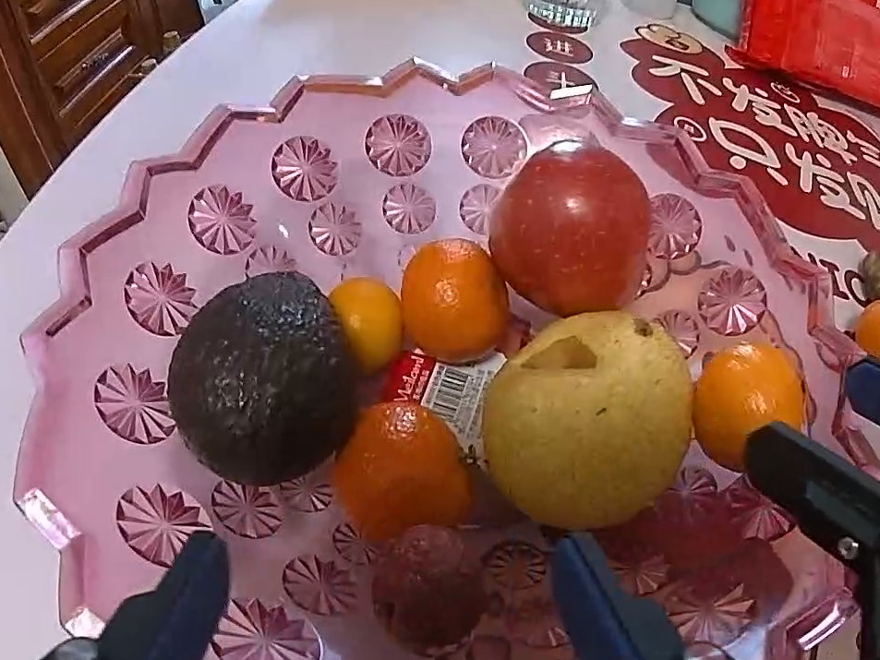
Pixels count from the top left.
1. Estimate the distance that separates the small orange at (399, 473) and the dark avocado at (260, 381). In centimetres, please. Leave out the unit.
4.6
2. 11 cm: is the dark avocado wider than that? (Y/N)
N
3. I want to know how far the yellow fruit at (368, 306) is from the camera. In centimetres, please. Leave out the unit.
20.0
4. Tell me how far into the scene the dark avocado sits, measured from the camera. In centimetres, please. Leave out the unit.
14.5
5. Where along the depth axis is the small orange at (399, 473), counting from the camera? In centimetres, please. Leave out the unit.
15.8
